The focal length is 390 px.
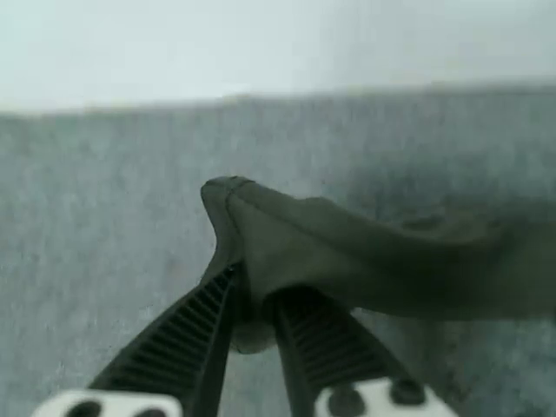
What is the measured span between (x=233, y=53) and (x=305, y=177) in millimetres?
141

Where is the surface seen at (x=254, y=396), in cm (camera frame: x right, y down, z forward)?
(-1.7, 14.7, 30.9)

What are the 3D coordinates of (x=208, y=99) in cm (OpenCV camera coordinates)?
(-7.4, -12.1, 43.2)

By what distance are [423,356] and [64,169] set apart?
386 mm

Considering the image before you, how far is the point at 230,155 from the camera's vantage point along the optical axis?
39.9 centimetres

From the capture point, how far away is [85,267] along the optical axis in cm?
36.7

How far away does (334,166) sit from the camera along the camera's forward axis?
382 millimetres

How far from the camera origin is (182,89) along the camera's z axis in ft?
1.404

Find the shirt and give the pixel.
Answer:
(347, 261)

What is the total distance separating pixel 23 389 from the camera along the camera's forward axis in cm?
32.9

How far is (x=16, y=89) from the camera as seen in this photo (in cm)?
42.8

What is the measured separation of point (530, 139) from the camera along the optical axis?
0.373m

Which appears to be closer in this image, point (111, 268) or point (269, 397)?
point (269, 397)

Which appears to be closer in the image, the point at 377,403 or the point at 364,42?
the point at 377,403

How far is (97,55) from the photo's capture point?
0.387 meters

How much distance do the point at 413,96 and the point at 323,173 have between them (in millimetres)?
129

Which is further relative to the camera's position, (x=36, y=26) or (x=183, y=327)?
(x=36, y=26)

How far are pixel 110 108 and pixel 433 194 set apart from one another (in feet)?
1.164
